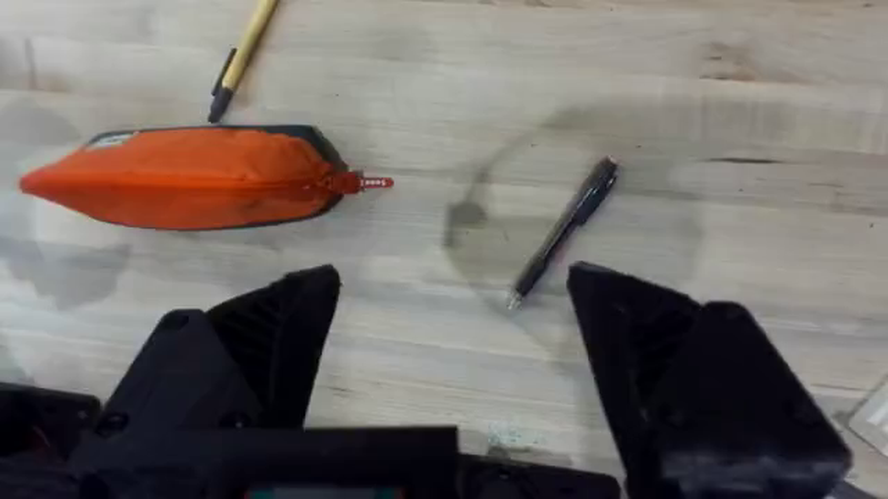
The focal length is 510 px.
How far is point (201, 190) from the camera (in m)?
0.363
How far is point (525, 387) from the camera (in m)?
0.438
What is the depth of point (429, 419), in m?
0.455
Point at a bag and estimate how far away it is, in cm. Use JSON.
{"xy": [194, 178], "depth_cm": 36.1}
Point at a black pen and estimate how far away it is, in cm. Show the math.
Location: (564, 229)
Opposite edges: (508, 307), (614, 161)
Size in pixels = sqrt((614 - 508)^2 + (307 - 161)^2) = 180 px
True size: about 14.4 cm
Distance from the camera = focal length * true size / size in pixels = 510 * 14.4 / 180 = 40.8 cm
